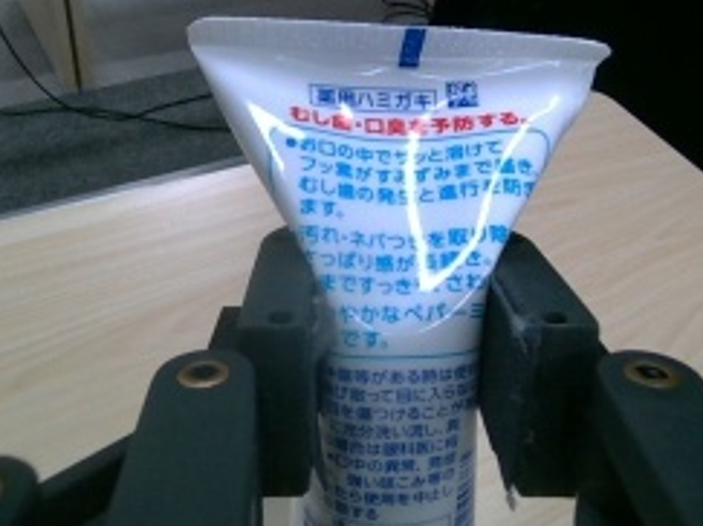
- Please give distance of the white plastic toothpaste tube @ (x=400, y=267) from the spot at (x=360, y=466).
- ~0.029 m
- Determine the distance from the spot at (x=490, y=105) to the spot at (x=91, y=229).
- ~0.335 m
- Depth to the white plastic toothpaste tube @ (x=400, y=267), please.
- ~0.089 m
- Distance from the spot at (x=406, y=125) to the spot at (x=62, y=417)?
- ~0.274 m
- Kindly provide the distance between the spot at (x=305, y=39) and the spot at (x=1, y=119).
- ~1.468 m
